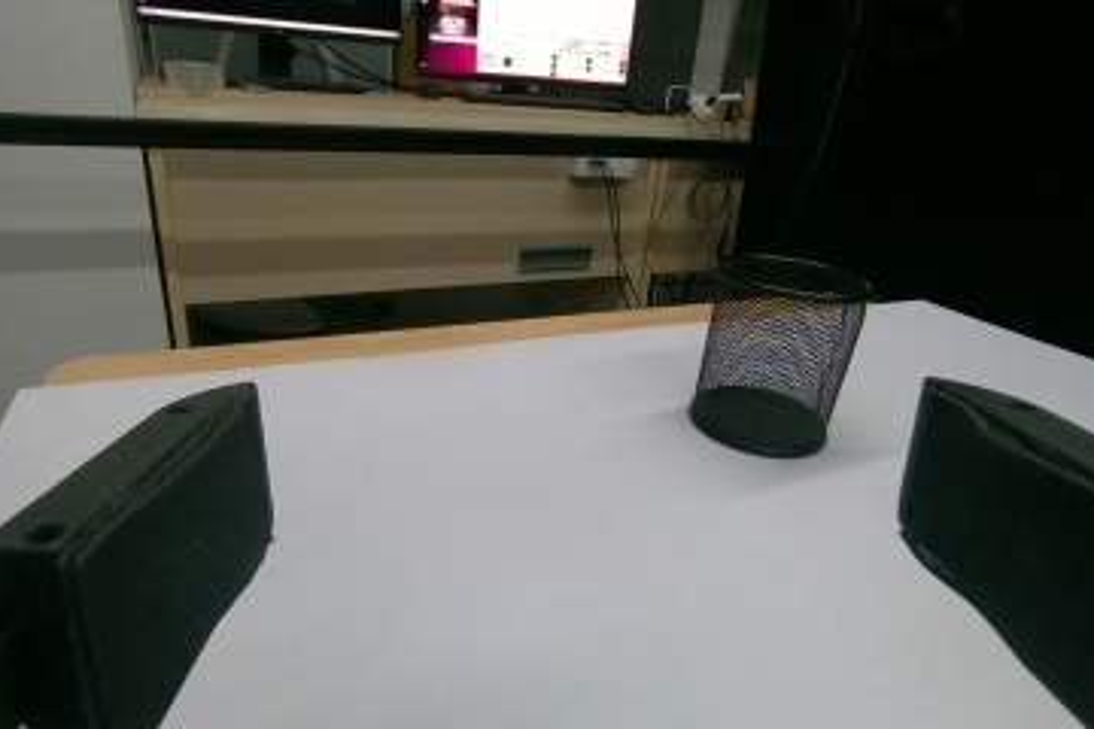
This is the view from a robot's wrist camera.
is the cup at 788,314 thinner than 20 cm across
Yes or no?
Yes.
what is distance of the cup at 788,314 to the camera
346 mm.
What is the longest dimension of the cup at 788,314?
122 mm.
